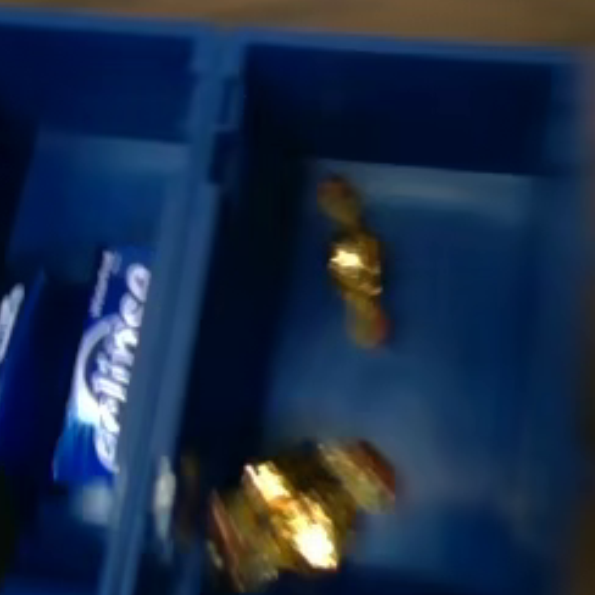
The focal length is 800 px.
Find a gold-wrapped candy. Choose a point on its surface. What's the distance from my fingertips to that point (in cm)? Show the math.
Where the fingertips would meet: at (393, 465), depth ≈ 9.9 cm
Gold-wrapped candy: at (284, 518), depth ≈ 24.3 cm
Forward = object depth − fingertip depth = 24.3 − 9.9 = 14.4 cm
Right of the fingertips ≈ -3.3 cm
Down from the fingertips ≈ 6.0 cm
Distance = √(forward² + right² + down²) = √(14.4² + (-3.3)² + 6.0²) = 15.9 cm
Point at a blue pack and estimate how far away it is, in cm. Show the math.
Pixel: (115, 313)
Edges: (81, 485), (124, 248)
Size in the image = √((124 − 81)² + (485 − 248)²) = 241 px
Real size ≈ 7.4 cm
Distance from the camera = focal length × real size / size in the image = 800 × 7.4 / 241 = 24.6 cm
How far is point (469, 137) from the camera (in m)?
0.263
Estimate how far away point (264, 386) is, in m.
0.270
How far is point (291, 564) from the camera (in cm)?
24.2
